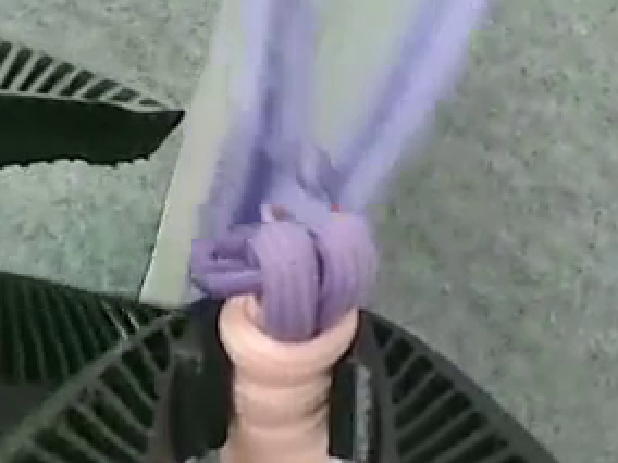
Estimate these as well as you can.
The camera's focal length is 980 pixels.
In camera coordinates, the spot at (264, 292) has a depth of 4.7in.
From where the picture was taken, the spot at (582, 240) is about 16.0in away.
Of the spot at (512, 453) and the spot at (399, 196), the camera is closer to the spot at (512, 453).
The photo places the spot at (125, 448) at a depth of 4.0in.
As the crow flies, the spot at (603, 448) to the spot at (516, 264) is 3.0in.
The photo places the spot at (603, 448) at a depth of 14.8in.
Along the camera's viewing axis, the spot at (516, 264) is 15.5in out.
